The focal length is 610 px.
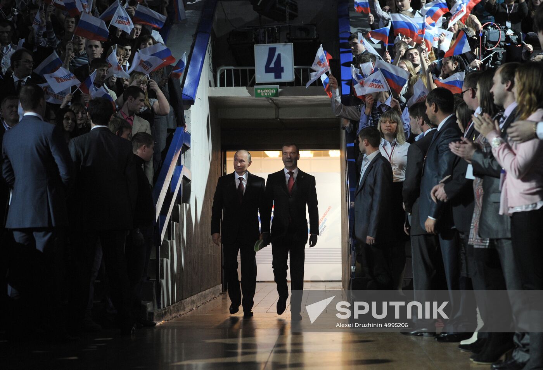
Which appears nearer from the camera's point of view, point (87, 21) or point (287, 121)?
point (87, 21)

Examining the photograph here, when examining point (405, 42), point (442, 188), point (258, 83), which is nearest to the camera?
point (442, 188)

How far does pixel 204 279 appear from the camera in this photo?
904 centimetres

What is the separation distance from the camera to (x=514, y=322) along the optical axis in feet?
9.58

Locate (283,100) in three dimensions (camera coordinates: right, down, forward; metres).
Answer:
(0.22, -1.51, 10.84)

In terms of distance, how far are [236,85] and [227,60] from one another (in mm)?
646

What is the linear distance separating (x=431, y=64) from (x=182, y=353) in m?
4.75

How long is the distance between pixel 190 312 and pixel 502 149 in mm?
5144

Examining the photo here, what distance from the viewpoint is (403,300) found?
5.09 meters

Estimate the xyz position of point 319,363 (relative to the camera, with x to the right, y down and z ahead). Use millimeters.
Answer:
(257, 950, 3223)

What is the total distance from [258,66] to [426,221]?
653 centimetres

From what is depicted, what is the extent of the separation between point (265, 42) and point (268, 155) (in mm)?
2992

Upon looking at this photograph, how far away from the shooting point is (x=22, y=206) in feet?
12.9

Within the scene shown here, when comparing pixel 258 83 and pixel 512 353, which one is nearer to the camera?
pixel 512 353

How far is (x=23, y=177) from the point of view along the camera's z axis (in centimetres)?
397

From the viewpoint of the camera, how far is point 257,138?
40.8 feet

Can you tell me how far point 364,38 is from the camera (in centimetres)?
840

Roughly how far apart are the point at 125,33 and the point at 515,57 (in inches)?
200

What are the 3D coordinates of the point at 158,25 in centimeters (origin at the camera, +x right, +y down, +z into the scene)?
(-149, -210, 798)

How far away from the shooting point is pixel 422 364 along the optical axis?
3.14 meters

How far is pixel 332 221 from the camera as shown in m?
13.1

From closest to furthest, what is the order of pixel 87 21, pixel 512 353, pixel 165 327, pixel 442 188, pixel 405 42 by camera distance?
1. pixel 512 353
2. pixel 442 188
3. pixel 165 327
4. pixel 87 21
5. pixel 405 42

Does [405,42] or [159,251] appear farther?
[405,42]
